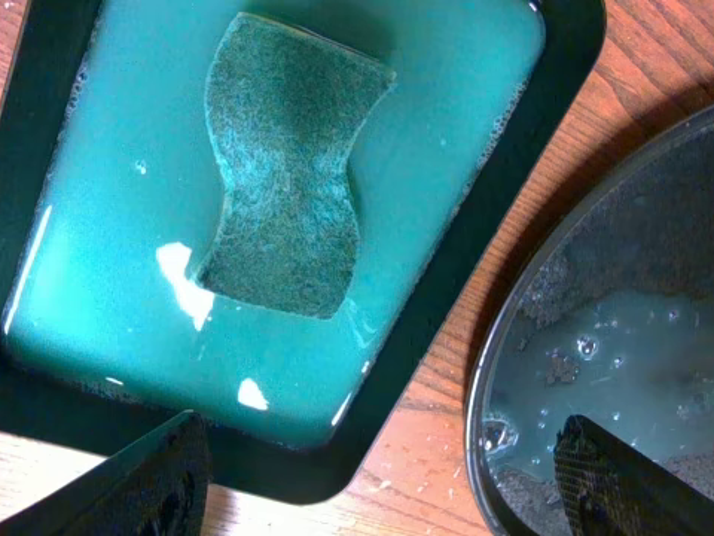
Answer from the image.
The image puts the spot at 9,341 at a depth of 0.235 m.
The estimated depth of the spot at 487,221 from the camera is 0.217 m.
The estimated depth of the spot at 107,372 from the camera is 0.248 m.
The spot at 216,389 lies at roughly 0.258 m from the camera.
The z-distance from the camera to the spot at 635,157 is 0.230 m.
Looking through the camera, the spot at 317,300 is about 0.219 m away.
